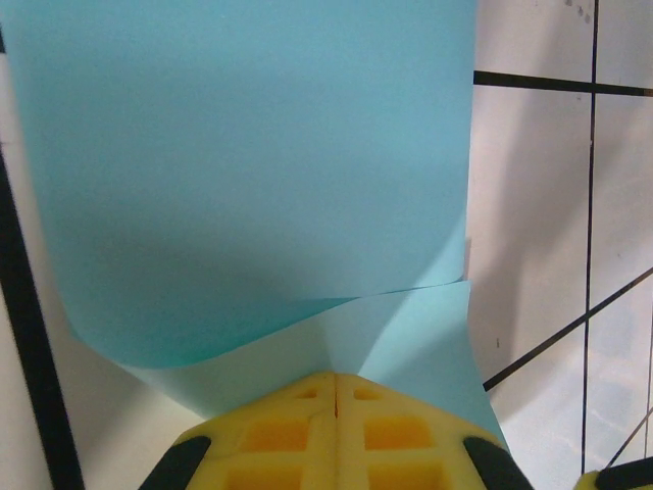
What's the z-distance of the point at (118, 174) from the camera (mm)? Its depth is about 64 millimeters.
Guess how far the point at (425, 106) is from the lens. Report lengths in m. 0.105 meters from the camera.
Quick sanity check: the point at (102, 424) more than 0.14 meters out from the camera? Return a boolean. False
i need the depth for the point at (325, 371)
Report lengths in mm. Estimated at 93 millimeters.
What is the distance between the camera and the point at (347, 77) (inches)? It's about 3.5 inches away.
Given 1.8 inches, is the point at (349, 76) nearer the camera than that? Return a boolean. False
